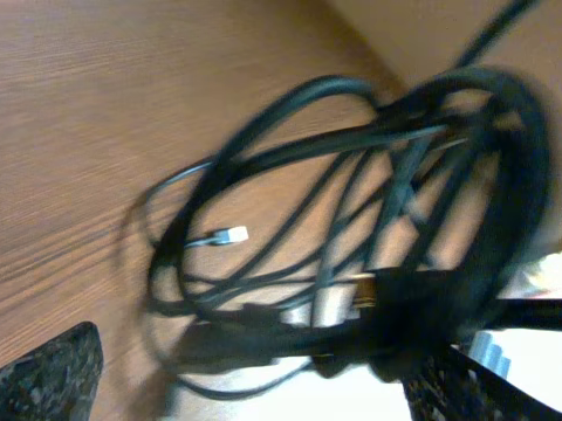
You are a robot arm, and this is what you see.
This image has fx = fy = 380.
Give me the depth of the surface at [77, 352]. Answer in cm. Round it. 8 cm
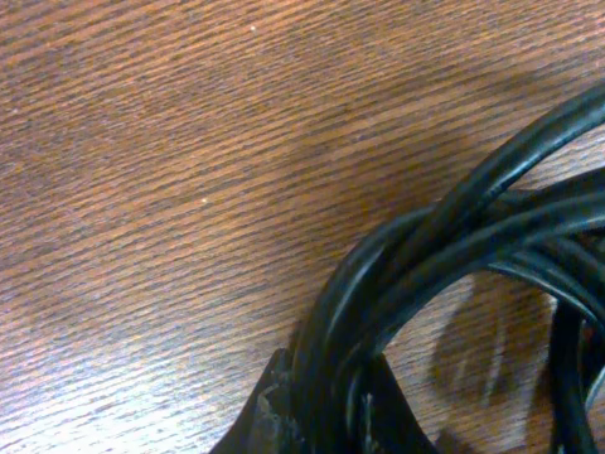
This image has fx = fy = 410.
Give me the depth of the surface at [296, 378]. Answer in cm. Round it. 8 cm
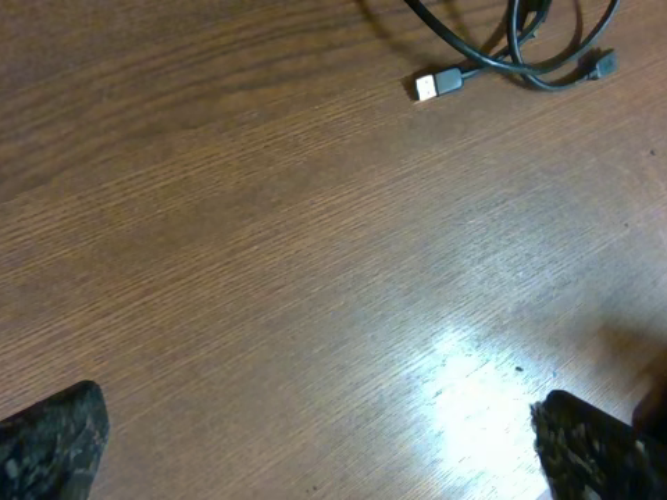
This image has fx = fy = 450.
Give me the depth of the surface at [278, 60]. Answer in cm. Round it. 23 cm
